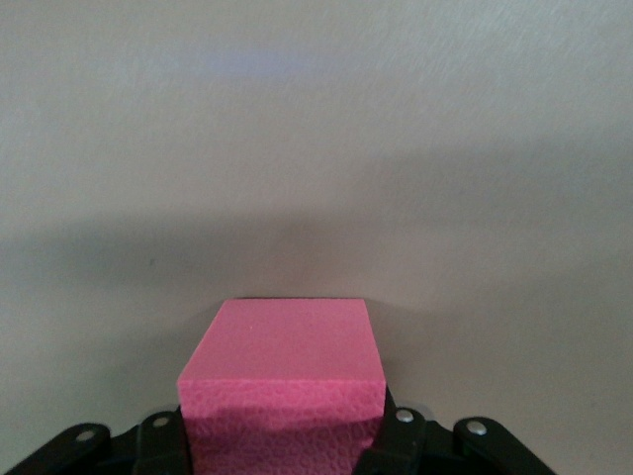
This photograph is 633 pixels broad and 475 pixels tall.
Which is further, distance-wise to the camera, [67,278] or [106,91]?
[67,278]

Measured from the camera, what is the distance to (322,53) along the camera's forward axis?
0.455ft

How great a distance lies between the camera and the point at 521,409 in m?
0.172

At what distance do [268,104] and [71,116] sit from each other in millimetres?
79

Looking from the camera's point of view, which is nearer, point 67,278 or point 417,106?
point 417,106

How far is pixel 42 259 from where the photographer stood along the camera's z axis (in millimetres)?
167

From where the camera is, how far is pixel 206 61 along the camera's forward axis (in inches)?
5.58

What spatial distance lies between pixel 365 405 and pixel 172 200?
4.25 inches

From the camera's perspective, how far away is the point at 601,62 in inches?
5.28

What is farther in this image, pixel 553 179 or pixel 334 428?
pixel 553 179

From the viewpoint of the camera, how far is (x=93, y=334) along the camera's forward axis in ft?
0.573

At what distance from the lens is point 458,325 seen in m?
0.163

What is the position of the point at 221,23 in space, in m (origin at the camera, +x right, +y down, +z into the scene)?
(-0.036, -0.078, 0.138)

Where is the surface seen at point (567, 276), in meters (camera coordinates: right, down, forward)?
(0.101, 0.015, 0.155)

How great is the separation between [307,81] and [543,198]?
101mm

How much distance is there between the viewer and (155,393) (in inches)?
7.10
